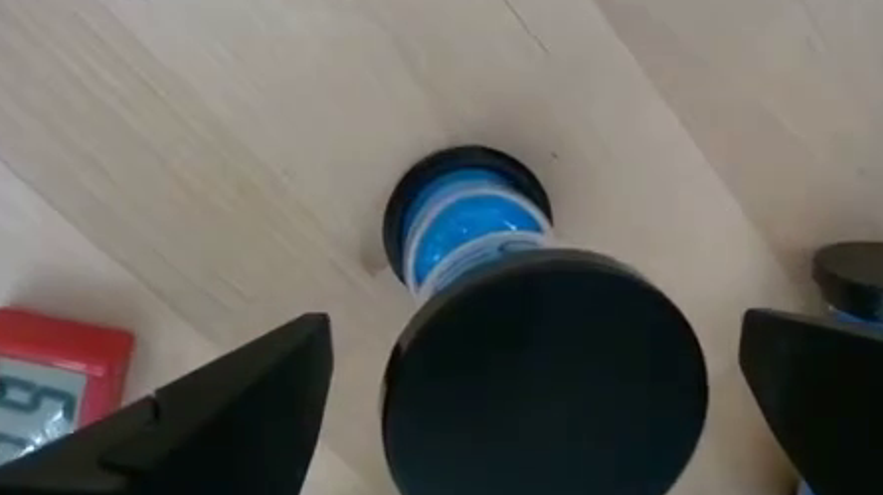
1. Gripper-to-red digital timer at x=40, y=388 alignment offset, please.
12.5 cm to the left; 4.0 cm down
